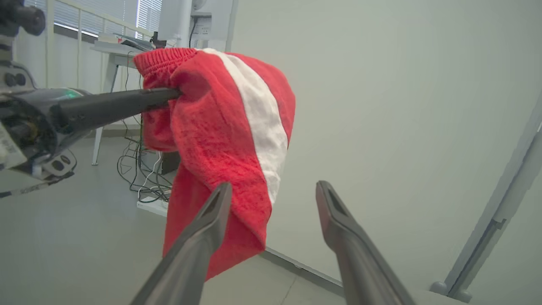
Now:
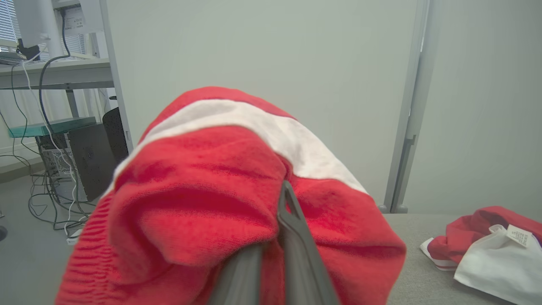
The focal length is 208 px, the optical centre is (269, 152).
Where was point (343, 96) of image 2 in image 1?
[429, 153]
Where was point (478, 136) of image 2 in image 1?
out of view
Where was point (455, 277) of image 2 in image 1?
out of view
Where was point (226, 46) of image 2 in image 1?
[321, 78]
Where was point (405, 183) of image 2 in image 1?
[478, 268]
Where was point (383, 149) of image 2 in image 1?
[463, 222]
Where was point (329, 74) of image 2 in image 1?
[420, 126]
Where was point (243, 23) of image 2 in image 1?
[344, 61]
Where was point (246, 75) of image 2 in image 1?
[332, 107]
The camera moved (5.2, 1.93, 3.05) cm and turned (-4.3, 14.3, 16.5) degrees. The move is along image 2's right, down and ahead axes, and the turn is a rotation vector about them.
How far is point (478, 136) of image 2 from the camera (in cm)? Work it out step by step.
Match in image 1: out of view, so can't triangulate
Depth ≈ 64.1 cm
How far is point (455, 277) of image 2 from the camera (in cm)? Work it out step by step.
Match in image 1: out of view, so can't triangulate
Depth ≈ 26.4 cm
